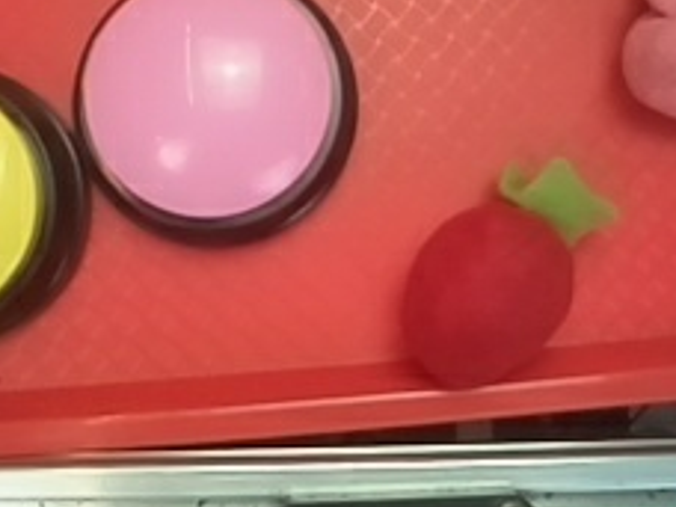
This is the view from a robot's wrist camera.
<question>If this photo is mirrored horizontally, which side of the pink button near (214, 96) will the red strawberry plush be on, right or left?
(A) left (B) right</question>
<answer>A</answer>
<question>In a left-right flipped copy of this picture, which side would the red strawberry plush be on relative to the pink button near (214, 96), right or left?
(A) left (B) right</question>
<answer>A</answer>
<question>If you scatter-plot the objects' pixel coordinates on matplotlib's default y-up axes without inverting them, which of the red strawberry plush or the pink button near (214, 96) is plotted lower?
(A) the pink button (B) the red strawberry plush</question>
<answer>A</answer>
